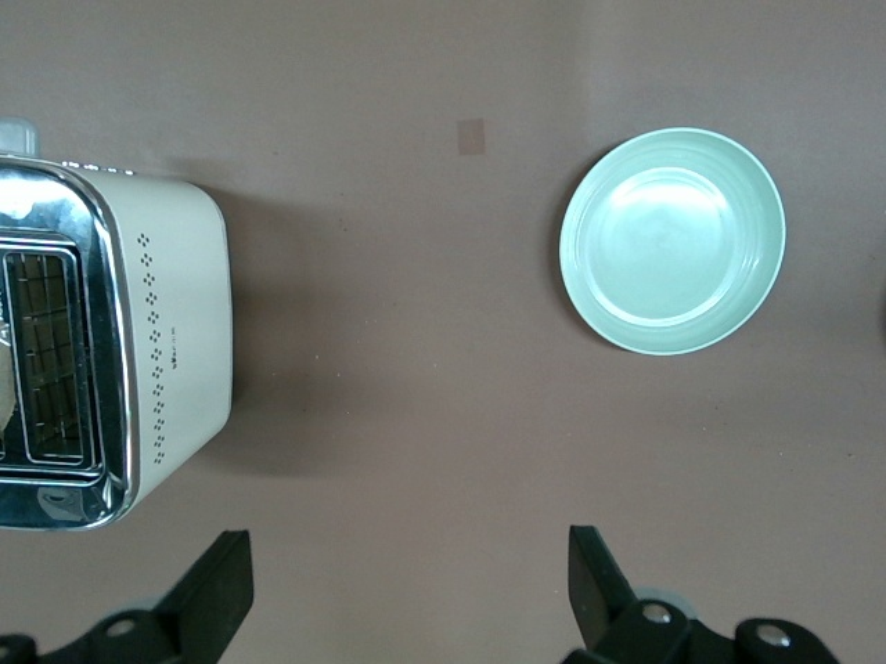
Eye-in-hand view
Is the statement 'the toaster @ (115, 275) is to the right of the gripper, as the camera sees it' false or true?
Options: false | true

false

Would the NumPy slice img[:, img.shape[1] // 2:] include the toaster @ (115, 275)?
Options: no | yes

no

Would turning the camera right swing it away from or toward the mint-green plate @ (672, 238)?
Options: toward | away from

toward

